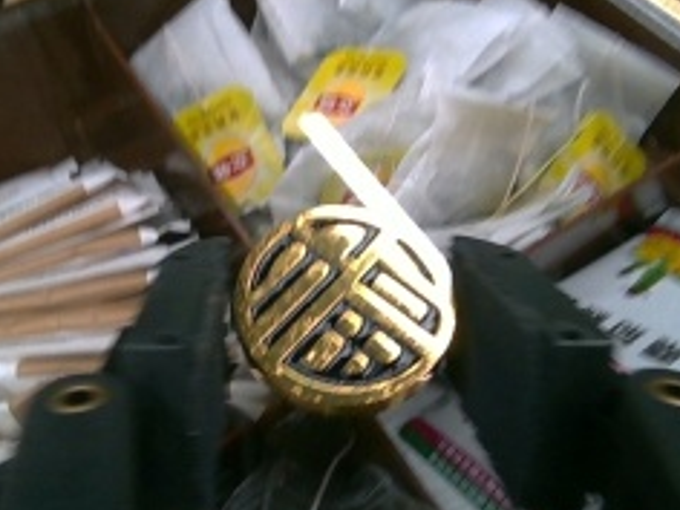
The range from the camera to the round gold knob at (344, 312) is 9 centimetres.
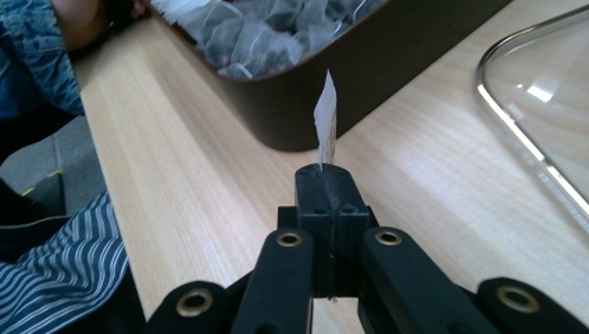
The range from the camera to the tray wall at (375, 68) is 17 centimetres.
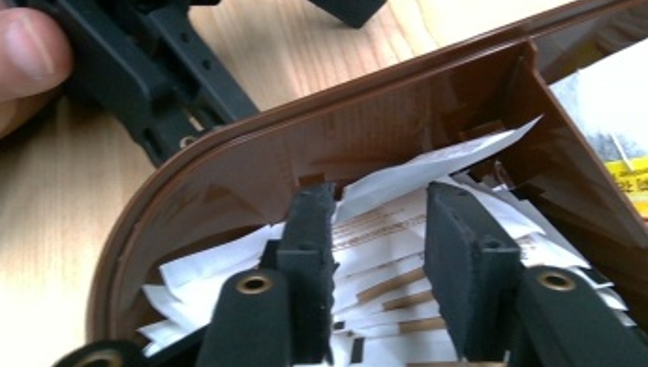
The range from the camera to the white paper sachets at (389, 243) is 10 centimetres.
